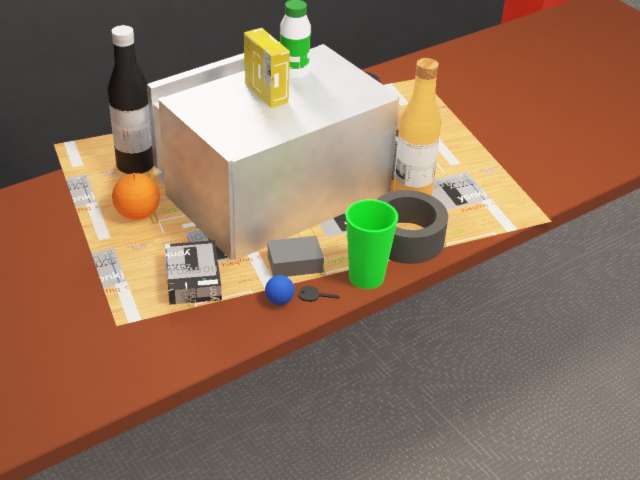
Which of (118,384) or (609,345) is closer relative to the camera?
(118,384)

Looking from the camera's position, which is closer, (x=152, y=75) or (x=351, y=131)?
(x=351, y=131)

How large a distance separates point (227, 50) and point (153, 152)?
50.8 centimetres

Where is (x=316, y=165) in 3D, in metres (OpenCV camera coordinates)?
(-0.005, -0.104, 1.403)

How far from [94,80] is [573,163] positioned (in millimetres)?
866

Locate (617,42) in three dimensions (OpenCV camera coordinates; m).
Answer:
(0.576, -0.382, 1.944)

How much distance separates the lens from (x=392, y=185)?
5.111 ft

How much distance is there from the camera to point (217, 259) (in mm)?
1367

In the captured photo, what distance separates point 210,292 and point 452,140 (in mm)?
544

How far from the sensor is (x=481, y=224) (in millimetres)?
1490

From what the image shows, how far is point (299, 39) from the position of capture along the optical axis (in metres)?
1.428

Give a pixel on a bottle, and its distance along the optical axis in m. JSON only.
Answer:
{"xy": [129, 107], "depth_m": 1.479}

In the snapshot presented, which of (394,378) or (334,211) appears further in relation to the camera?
(394,378)

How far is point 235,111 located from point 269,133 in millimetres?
72

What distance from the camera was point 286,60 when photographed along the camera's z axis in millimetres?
1368

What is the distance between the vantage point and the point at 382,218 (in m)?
1.354

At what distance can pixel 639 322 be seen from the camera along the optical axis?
2.660 metres

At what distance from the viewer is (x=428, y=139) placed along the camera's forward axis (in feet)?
4.713
